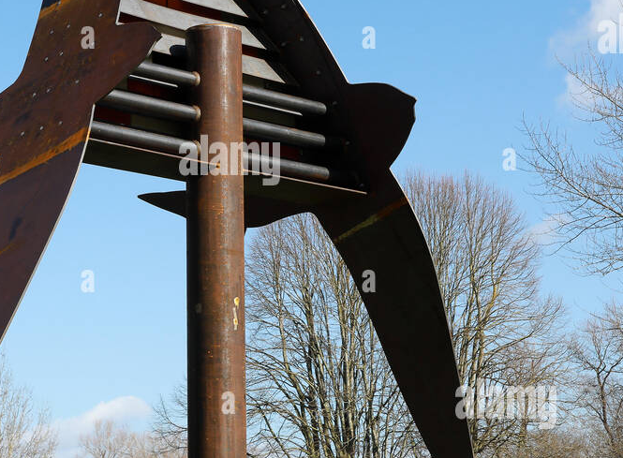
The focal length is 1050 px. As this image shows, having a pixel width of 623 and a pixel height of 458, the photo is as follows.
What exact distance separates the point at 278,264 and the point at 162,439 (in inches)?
198

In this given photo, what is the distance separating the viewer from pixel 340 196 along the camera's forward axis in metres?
7.98

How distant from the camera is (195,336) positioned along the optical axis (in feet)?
21.5

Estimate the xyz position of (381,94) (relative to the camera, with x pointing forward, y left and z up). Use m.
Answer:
(7.72, -0.51, 0.99)

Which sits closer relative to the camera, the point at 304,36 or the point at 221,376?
the point at 221,376

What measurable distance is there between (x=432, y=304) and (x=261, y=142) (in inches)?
72.0

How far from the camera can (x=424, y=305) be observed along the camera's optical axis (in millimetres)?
8073

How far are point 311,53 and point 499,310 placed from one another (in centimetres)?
1688

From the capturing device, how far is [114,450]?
4024 cm

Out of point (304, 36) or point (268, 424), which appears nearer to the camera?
point (304, 36)

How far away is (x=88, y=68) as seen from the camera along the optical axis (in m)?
6.47

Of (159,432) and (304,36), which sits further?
(159,432)

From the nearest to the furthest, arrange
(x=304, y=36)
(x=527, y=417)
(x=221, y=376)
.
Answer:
(x=221, y=376) < (x=304, y=36) < (x=527, y=417)

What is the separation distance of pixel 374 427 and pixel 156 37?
60.2 feet

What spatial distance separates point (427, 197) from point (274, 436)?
22.4 feet

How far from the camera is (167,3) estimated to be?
740 centimetres

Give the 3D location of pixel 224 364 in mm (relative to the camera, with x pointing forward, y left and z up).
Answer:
(6488, 541, -841)

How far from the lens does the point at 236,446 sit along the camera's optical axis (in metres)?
6.42

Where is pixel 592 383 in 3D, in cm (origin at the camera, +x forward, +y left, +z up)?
(2533, -658, -363)

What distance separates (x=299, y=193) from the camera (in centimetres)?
795

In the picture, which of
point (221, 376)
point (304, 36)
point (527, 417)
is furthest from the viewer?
point (527, 417)

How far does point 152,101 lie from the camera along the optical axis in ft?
22.0

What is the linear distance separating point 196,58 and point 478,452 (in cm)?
1715
